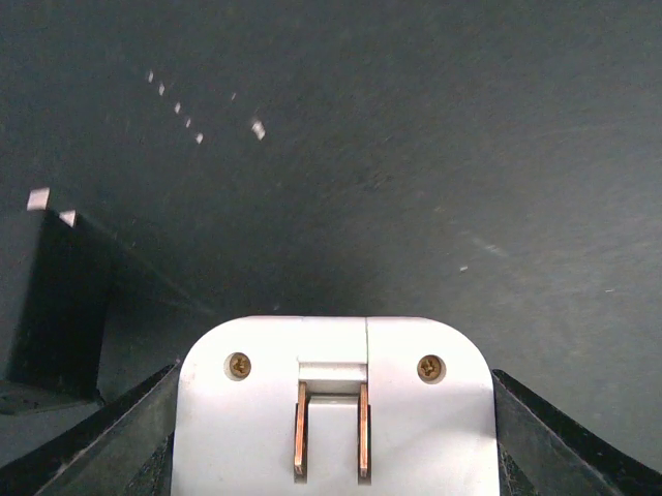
> Please verify whether the lens is less than 22 centimeters from the point at (583, 377). Return a boolean.
true
> Give the depth of the point at (632, 195) relative to the camera. I need it in cm. No need to be exact. Tell me briefly.
Roughly 14 centimeters.
> Which is closer: the point at (520, 111), the point at (324, 343)? Tell me briefly.
It's the point at (324, 343).
> Where along the depth axis is the point at (22, 152), counting from the camera, in cm? No need to be exact. Tell me briefly.
14 centimeters or so.
> The point at (503, 102) — depth, in cm? No need to be exact. Tell me briefly.
Its depth is about 14 centimeters.
> How far is the point at (590, 83) from me, looking through this camera, in cm? No need to be exact. Tell me briefly.
14 centimeters or so.
